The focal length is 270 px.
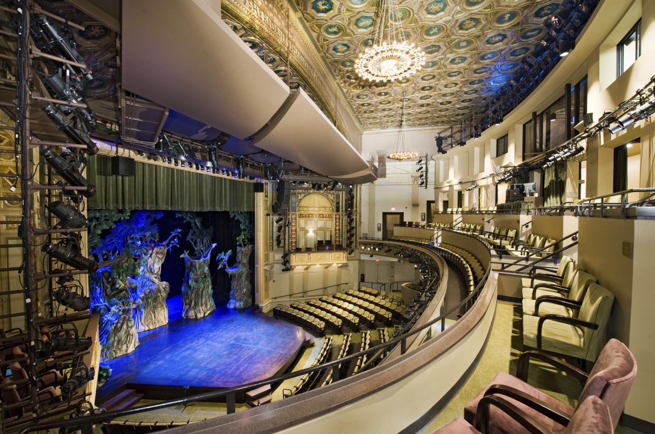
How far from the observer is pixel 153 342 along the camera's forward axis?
9312 millimetres

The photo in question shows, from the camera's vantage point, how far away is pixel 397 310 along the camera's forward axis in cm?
1134

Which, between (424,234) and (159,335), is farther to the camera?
(424,234)

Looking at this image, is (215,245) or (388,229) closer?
(215,245)

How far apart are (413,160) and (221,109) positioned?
50.6ft

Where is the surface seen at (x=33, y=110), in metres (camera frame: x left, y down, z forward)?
(4.67, -1.69, 4.30)

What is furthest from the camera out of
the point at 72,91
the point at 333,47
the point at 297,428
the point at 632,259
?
the point at 333,47

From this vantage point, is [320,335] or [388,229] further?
[388,229]

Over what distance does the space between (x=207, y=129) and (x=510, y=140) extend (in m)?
11.6

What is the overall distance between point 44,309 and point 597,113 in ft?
40.3

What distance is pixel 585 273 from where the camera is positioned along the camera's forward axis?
10.6 ft

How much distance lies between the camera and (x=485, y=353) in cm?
317

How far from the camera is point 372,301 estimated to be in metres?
13.1

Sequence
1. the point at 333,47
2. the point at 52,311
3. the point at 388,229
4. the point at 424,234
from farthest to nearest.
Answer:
1. the point at 388,229
2. the point at 424,234
3. the point at 333,47
4. the point at 52,311

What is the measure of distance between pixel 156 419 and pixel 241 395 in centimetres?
185

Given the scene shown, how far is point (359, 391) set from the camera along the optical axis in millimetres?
1685

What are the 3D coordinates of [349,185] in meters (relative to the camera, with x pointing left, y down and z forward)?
(-1.38, -2.02, 17.34)

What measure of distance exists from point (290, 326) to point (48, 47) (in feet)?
33.1

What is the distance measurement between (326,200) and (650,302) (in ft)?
50.8

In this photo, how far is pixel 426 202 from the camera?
60.4 feet

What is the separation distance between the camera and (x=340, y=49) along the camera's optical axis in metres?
8.62

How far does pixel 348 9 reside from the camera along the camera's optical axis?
6848mm

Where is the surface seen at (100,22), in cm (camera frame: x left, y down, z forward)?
(306, -262, 366)
